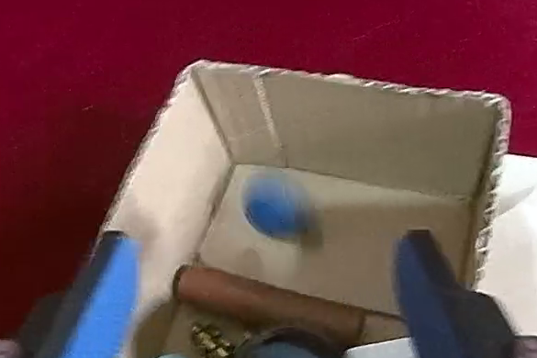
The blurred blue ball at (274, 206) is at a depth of 23.0 cm.
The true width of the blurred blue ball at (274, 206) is 2.9 cm.
